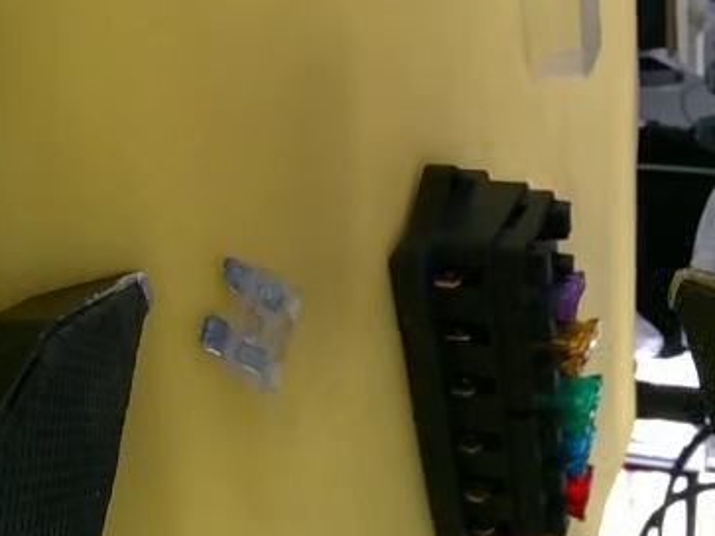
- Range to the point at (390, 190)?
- The distance between the lens and the point at (390, 190) is 0.176 m.
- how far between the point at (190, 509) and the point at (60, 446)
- Between the point at (190, 509) and the point at (60, 446), the distance is 0.044 m.
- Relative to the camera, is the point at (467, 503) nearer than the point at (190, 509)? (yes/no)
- no
